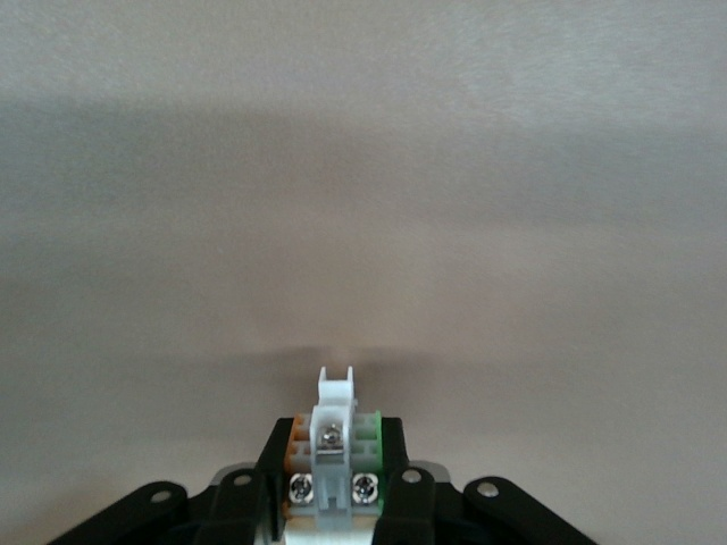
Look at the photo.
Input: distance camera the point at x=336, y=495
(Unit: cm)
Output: About 13 centimetres.
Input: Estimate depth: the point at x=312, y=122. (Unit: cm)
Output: I'd say 13 centimetres.
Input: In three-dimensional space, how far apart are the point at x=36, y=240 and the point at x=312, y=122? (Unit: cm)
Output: The distance is about 10 centimetres.
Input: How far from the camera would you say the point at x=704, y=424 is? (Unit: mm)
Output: 192 millimetres.
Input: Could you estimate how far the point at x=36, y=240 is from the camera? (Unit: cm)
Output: Maybe 14 centimetres.
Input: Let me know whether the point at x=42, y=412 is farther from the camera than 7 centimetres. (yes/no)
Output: Yes
